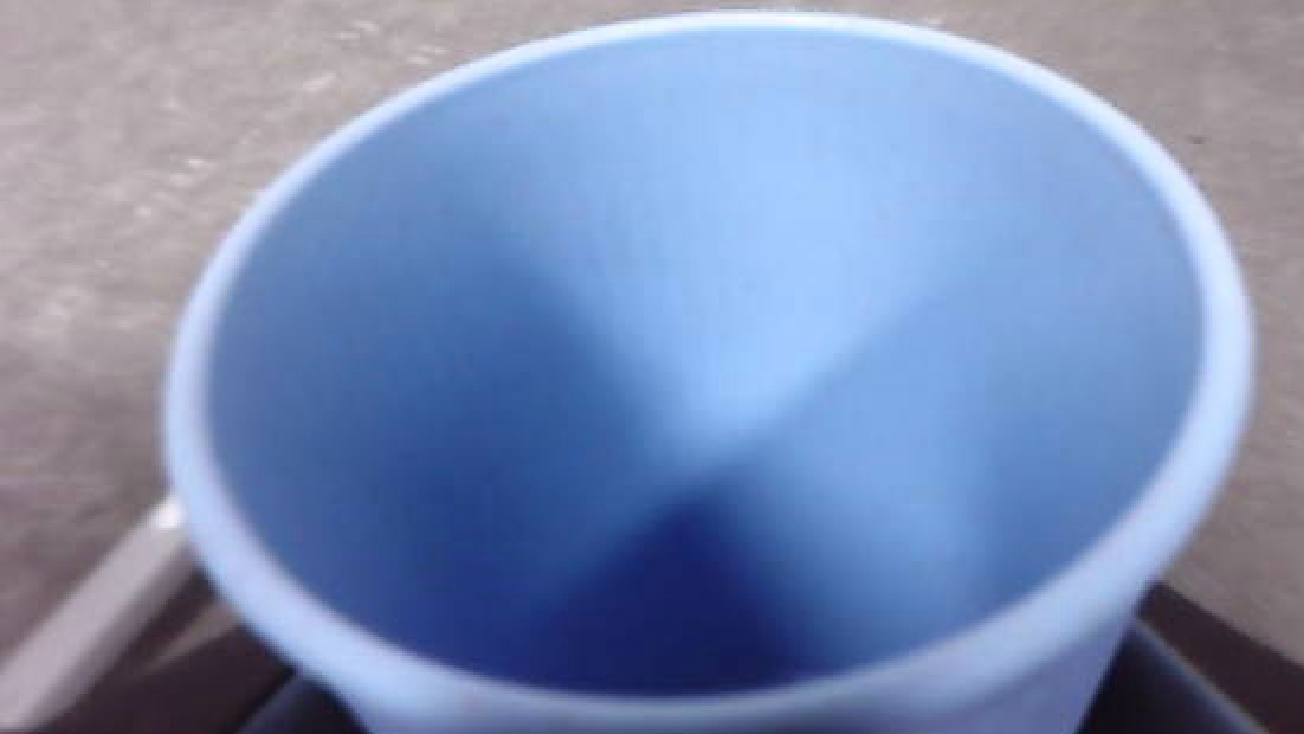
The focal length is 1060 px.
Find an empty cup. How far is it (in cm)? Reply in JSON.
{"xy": [706, 382], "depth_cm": 12.9}
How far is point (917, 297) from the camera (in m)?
0.11
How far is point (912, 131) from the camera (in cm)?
10.6
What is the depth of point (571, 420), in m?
0.12
